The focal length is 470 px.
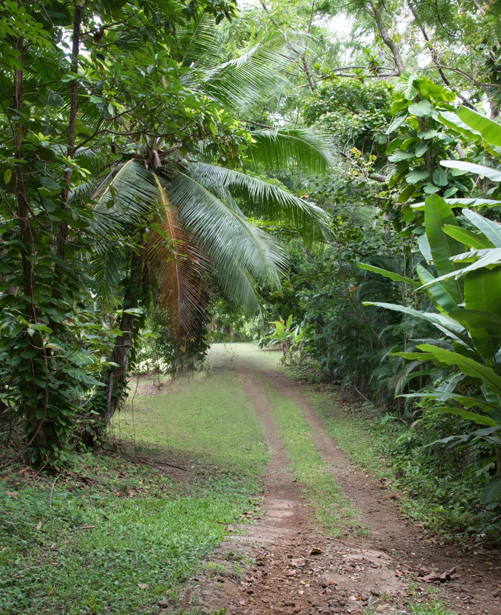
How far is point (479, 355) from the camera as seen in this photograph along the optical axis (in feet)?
13.6

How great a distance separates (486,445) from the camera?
4.53m

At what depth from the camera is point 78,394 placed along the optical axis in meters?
4.93

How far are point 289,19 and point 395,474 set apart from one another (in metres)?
10.2

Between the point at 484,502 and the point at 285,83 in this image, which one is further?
the point at 285,83

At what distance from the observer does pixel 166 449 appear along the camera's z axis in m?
7.83

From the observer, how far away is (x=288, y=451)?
26.8 feet

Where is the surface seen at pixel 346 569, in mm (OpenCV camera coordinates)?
(719, 1970, 3512)

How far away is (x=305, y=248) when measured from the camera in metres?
11.3

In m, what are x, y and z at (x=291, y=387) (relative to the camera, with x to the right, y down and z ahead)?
(1.24, 2.39, 14.02)

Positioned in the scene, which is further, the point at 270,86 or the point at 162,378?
the point at 162,378

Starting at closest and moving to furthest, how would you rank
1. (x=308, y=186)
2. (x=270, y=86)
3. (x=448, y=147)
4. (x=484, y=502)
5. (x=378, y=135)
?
(x=484, y=502), (x=448, y=147), (x=270, y=86), (x=378, y=135), (x=308, y=186)

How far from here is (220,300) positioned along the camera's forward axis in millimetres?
9852

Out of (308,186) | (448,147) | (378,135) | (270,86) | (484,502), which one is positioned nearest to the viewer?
(484,502)

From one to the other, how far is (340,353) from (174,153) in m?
6.85

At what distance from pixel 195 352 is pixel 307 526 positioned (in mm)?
6611

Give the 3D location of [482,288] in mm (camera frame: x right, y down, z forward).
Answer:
(1906, -157, 3844)

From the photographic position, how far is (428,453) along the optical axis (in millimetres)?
6363

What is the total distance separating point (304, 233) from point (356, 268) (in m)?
2.76

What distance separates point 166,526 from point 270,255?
4.11 metres

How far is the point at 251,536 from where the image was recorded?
416 cm

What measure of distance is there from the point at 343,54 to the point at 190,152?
12.3m

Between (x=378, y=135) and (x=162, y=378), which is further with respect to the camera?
(x=162, y=378)
